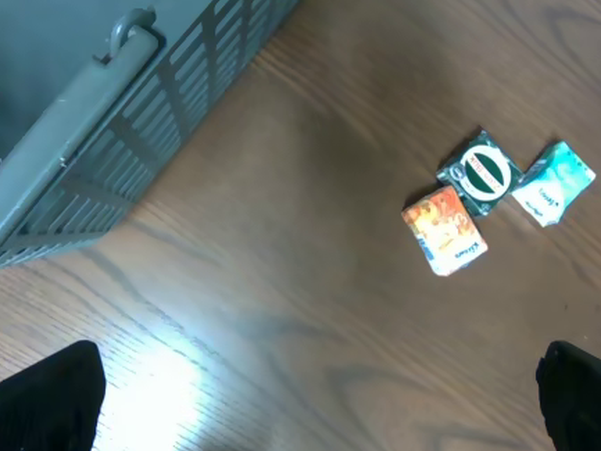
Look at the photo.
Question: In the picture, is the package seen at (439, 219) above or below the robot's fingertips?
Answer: above

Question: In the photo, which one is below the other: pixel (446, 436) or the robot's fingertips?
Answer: pixel (446, 436)

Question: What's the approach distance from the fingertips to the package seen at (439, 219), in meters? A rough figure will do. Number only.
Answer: 0.31

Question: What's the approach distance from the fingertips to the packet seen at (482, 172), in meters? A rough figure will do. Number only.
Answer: 0.35

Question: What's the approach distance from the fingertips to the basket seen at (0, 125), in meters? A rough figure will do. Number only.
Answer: 0.33

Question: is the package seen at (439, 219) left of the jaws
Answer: nope

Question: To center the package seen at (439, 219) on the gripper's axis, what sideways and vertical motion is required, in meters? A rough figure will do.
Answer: right by 0.12 and down by 0.13

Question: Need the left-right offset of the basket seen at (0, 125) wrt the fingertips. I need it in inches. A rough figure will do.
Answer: left by 11

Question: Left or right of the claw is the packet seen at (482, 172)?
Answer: right

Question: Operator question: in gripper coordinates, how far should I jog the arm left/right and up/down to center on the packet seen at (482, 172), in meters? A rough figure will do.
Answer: right by 0.16 and down by 0.09

